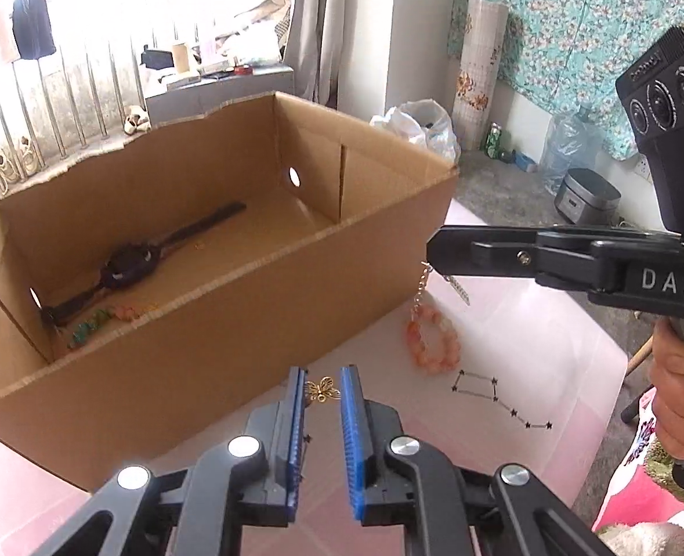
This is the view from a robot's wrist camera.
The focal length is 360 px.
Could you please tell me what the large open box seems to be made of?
It seems to be made of cardboard.

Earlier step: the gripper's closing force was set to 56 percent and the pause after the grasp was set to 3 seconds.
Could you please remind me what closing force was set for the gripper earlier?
56 percent.

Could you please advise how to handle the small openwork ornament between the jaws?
Grip it gently to avoid bending it.

Say how far the dark wristwatch @ (x=131, y=266) is from the open cardboard box @ (x=213, y=367). (in centimetres)
16.5cm

Depth-wise, which is further back, the spot at pixel (x=65, y=51) or the pink tablecloth @ (x=520, y=367)?
the spot at pixel (x=65, y=51)

Tell which is farther away: the dark wristwatch @ (x=131, y=266) or the spot at pixel (x=540, y=194).
the spot at pixel (x=540, y=194)

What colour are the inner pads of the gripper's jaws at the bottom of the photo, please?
The inner pads are blue.

